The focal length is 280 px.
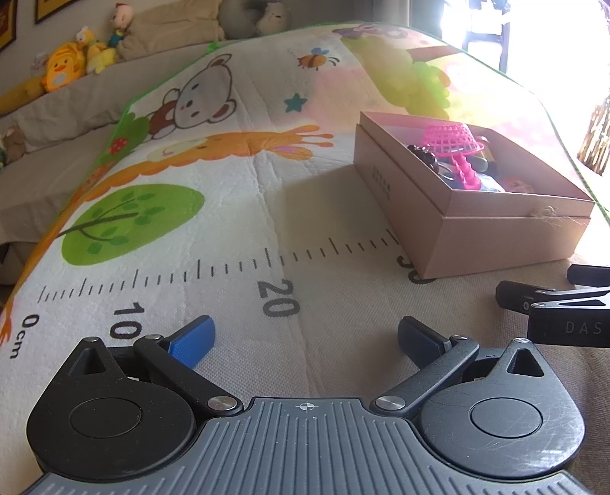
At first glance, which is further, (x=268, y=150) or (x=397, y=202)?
(x=268, y=150)

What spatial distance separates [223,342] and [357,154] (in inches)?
9.99

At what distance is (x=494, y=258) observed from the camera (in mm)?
178

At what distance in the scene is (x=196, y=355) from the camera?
114 mm

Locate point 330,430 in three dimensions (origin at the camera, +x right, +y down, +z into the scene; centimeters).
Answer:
(0.5, 3.8, 5.1)

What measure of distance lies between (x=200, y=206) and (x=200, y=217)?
0.02 m

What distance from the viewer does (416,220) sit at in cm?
18.5

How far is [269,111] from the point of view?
0.51 metres

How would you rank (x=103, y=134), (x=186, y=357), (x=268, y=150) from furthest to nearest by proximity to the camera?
(x=103, y=134), (x=268, y=150), (x=186, y=357)

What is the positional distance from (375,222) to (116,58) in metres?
1.32

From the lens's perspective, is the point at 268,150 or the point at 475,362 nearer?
the point at 475,362

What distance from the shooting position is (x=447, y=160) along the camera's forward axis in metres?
0.25

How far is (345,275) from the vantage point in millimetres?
190

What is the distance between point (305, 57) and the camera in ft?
1.58

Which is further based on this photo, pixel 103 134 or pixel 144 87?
pixel 144 87

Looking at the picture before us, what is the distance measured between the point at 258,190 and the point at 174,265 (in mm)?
121

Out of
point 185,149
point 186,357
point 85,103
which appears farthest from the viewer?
point 85,103

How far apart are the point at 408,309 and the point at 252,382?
10.1 centimetres

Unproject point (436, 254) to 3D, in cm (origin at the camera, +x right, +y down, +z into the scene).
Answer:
(8.3, 0.2, 16.9)

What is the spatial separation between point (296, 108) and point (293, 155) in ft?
0.69

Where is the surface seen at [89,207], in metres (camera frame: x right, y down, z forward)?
(-0.260, -0.053, 0.269)

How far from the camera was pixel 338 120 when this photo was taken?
0.47 m

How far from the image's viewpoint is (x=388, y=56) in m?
0.45
